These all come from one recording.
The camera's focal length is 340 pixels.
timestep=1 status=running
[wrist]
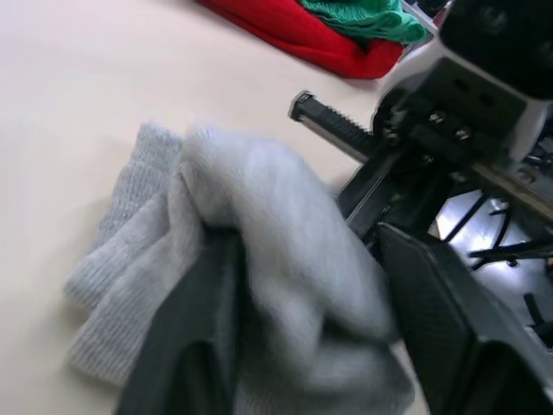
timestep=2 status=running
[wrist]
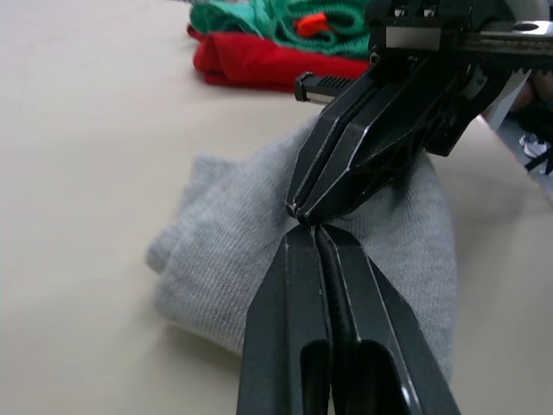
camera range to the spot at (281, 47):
10.9 inches
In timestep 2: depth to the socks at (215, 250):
3.8 inches
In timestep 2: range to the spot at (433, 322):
3.5 inches
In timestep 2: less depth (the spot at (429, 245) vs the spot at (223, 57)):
The spot at (429, 245)
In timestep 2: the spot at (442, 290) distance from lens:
3.8 inches
